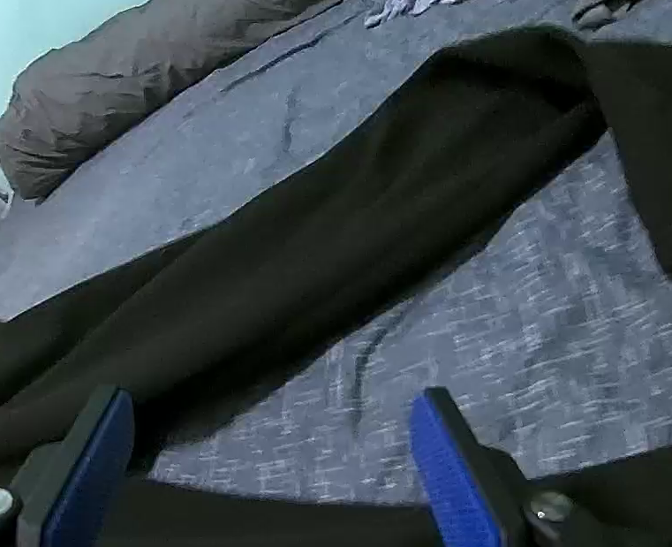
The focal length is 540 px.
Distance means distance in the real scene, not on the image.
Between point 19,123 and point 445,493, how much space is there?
1.191 meters

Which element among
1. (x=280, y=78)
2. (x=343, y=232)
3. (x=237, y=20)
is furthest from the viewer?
(x=237, y=20)

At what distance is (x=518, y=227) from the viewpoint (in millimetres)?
294

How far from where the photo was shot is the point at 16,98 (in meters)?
1.014

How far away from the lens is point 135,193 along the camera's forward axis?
726mm

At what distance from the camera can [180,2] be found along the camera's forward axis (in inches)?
35.42

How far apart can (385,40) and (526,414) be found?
51.4 centimetres

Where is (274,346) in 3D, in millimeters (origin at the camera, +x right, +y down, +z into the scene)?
(-36, 43, 316)

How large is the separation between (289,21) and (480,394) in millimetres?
781

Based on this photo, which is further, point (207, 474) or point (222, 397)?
point (222, 397)

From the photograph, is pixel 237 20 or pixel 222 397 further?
pixel 237 20

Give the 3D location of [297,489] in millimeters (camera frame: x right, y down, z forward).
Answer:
(-18, 110, 262)

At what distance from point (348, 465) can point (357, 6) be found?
2.309 ft

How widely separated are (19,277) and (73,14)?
746 mm

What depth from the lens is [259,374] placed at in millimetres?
324

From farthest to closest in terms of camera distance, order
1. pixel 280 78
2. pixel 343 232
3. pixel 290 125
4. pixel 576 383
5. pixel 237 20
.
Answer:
pixel 237 20 → pixel 280 78 → pixel 290 125 → pixel 343 232 → pixel 576 383

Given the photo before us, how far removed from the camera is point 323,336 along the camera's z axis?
31.7 cm

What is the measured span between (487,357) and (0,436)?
12.17 inches

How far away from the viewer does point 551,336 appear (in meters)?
0.239

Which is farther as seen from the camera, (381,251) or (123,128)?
(123,128)

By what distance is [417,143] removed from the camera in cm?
35.7

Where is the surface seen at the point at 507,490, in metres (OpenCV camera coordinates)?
(0.030, 0.036, 0.084)

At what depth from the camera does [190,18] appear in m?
0.872
